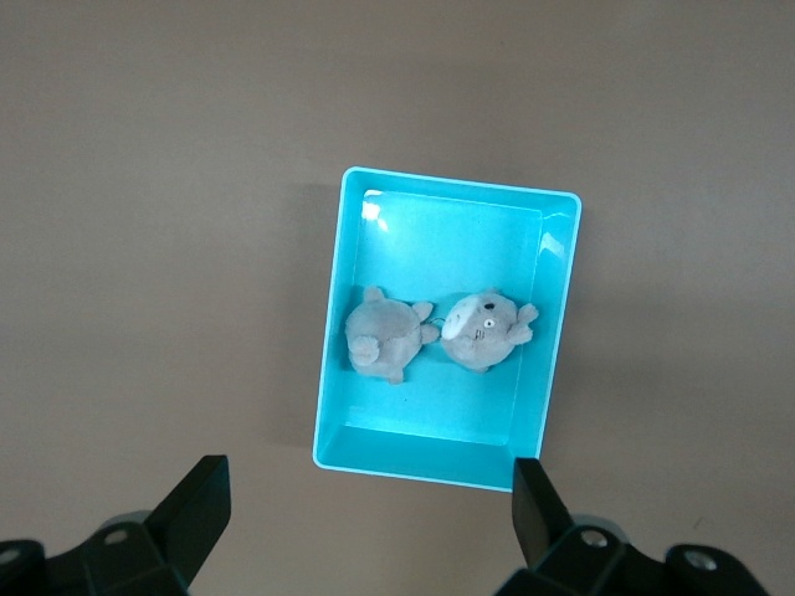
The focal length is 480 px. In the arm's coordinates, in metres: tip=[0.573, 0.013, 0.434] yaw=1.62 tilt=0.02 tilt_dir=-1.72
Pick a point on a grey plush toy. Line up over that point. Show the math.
Grey plush toy: at (385, 329)
Where the gripper would land: (400, 330)
Gap right in the picture ≈ -0.016 m
Gap up in the picture ≈ 0.002 m
Picture right, in the arm's axes = (cos(yaw), sin(yaw)) = (cos(1.62), sin(1.62)) = (-0.049, 0.999)
Picture up, in the arm's axes = (-sin(yaw), cos(yaw)) = (-0.999, -0.049)
Move = gap right * picture right + gap up * picture up = -0.016 * (-0.049, 0.999) + 0.002 * (-0.999, -0.049) = (-0.001, -0.016) m
New position = tip + move = (0.573, 0.013) + (-0.001, -0.016) = (0.572, -0.003) m
Distance to move = sqrt((-0.001)^2 + (-0.016)^2) = 0.016 m
Already lined up (within 0.02 m)? 0.016 < 0.02, so yes
